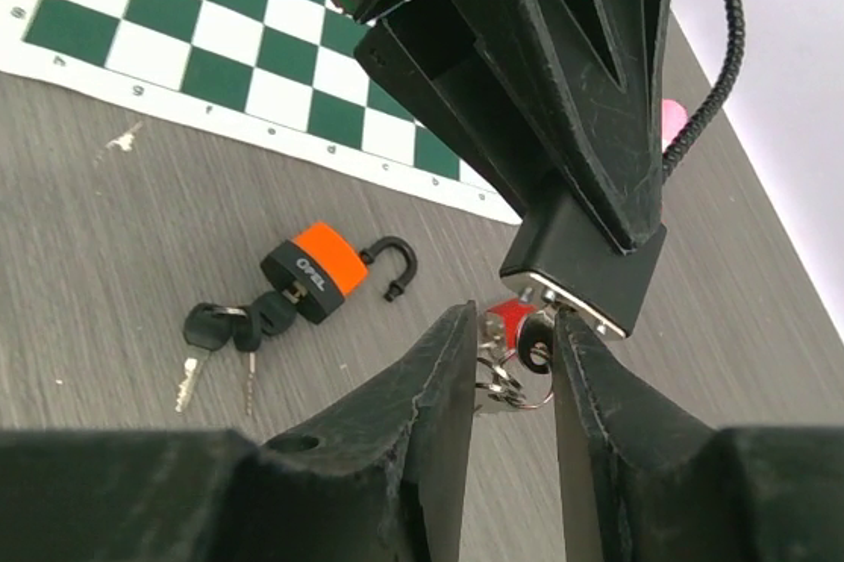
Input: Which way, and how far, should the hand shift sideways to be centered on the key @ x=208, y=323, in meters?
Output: left 0.153 meters
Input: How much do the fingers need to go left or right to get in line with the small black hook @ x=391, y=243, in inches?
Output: left 3.1 inches
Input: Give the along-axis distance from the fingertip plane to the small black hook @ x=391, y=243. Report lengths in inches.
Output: about 7.0 inches
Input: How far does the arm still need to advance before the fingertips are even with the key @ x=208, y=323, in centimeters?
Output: about 9.4 centimeters
